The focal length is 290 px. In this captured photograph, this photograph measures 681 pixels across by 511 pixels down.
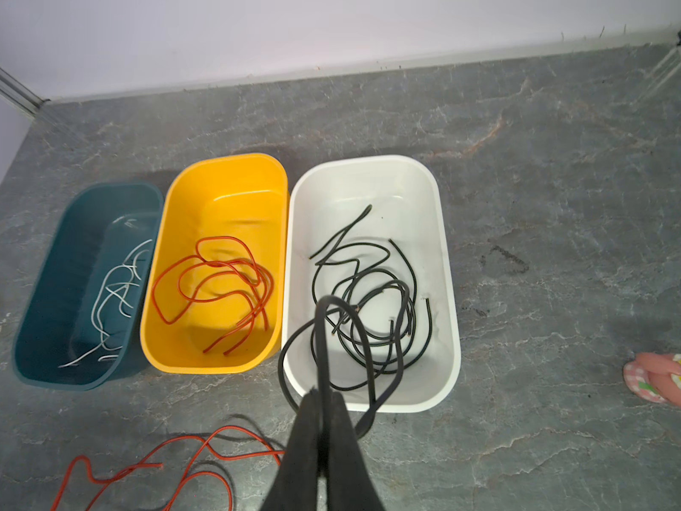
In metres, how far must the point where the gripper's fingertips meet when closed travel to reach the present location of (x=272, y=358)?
0.266

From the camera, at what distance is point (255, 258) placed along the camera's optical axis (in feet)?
1.248

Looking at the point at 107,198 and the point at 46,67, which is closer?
the point at 107,198

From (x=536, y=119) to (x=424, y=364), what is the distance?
13.21 inches

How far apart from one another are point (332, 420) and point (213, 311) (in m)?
0.329

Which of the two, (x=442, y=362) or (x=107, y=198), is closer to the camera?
(x=442, y=362)

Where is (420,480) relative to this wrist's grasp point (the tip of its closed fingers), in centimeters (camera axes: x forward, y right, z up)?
(19.5, 8.4, -15.6)

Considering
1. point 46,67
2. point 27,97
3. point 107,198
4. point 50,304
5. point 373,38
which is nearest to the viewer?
point 50,304

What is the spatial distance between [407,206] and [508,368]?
0.198m

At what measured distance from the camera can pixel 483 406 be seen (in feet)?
0.995

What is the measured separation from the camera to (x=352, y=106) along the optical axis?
442 mm

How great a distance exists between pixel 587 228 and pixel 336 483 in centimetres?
40.2

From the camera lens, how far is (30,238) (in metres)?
0.454

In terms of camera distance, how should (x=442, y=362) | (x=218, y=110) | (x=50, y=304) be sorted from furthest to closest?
(x=218, y=110) > (x=50, y=304) > (x=442, y=362)

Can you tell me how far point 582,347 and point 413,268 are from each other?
0.575 feet

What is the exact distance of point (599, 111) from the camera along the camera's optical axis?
0.385 meters

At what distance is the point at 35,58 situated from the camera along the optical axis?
49.9cm

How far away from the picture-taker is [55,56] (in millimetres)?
495

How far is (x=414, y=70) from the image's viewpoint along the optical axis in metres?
0.447

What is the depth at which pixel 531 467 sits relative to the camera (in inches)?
11.20

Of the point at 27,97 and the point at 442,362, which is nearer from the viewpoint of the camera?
the point at 442,362

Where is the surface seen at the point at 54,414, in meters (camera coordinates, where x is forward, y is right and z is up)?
(0.355, -0.376, -0.196)

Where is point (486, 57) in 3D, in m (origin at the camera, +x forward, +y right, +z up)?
(0.444, 0.220, 0.284)

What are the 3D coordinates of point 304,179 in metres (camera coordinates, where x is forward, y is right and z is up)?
(0.335, -0.043, 0.085)

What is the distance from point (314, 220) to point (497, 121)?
27.9cm

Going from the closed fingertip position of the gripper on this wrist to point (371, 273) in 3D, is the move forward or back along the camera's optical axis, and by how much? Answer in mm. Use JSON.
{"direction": "forward", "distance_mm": 258}

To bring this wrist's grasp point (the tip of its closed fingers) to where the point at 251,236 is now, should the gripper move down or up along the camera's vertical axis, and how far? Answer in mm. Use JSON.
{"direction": "up", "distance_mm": 73}
